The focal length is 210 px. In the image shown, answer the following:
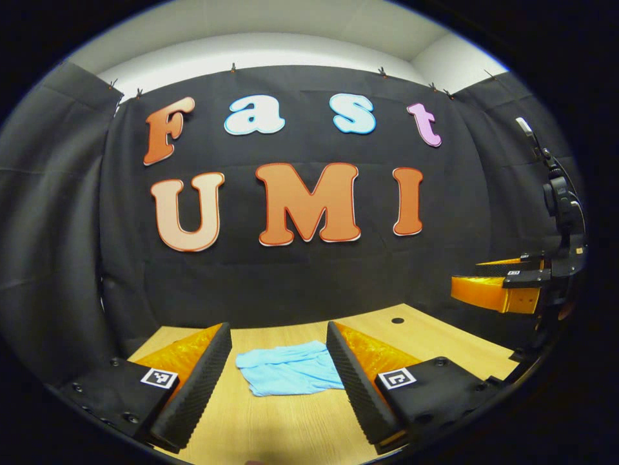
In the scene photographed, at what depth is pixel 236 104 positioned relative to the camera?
2.212 ft

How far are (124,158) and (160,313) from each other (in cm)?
82.8

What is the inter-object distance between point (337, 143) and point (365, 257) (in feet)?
1.686

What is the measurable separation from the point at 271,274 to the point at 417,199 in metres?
0.686

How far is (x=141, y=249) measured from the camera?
64.6 centimetres

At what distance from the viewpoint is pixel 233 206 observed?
0.697 meters

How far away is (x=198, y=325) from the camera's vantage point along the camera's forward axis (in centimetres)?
70.6

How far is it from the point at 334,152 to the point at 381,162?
0.198m

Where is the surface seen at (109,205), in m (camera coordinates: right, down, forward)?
(-0.835, -0.142, 0.556)

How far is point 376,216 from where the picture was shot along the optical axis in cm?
76.8

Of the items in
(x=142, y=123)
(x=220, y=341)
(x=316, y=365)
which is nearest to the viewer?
(x=220, y=341)

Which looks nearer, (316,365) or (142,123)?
(316,365)

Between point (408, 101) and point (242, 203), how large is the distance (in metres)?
1.011

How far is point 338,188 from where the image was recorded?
2.410ft

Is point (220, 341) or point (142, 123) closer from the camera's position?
point (220, 341)

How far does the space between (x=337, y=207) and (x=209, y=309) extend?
0.680m

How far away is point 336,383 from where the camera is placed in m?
0.381

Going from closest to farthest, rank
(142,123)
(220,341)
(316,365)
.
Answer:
(220,341) → (316,365) → (142,123)

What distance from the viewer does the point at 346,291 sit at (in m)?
0.800

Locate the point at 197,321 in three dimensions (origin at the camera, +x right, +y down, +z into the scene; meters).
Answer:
(-0.460, 0.435, 0.704)

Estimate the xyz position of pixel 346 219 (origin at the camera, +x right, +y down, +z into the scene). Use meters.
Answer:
(0.137, -0.055, 0.749)

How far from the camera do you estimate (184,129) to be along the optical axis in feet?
2.118

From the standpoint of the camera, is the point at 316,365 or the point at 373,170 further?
the point at 373,170
